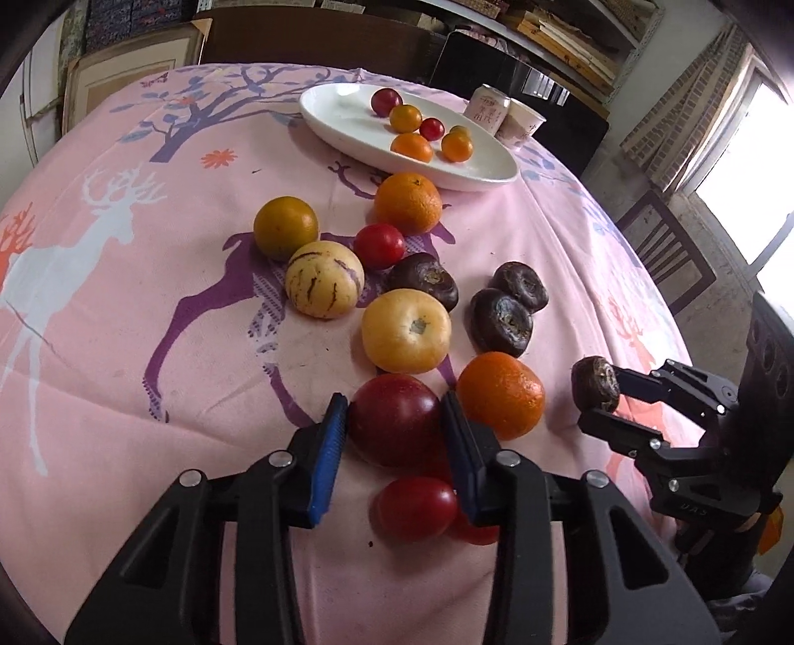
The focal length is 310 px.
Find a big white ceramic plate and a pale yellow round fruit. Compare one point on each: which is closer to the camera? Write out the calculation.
Big white ceramic plate: at (337, 112), depth ≈ 29.3 cm
Pale yellow round fruit: at (323, 283), depth ≈ 13.8 cm
Comparison: 13.8 < 29.3
Closer to the camera: pale yellow round fruit
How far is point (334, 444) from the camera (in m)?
0.095
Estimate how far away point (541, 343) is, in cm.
20.4
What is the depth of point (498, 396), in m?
0.126
